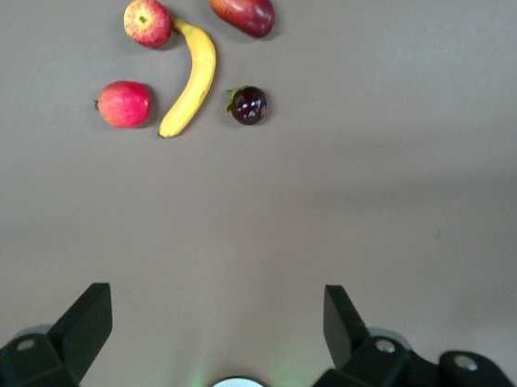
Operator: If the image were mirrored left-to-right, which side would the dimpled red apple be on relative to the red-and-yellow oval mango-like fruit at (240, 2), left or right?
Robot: right
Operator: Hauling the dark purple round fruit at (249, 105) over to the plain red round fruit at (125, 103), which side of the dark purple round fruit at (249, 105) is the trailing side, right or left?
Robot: right
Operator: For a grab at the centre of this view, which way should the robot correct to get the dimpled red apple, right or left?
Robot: left
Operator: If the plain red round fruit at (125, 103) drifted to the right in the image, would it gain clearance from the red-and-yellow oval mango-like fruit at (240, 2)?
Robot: no
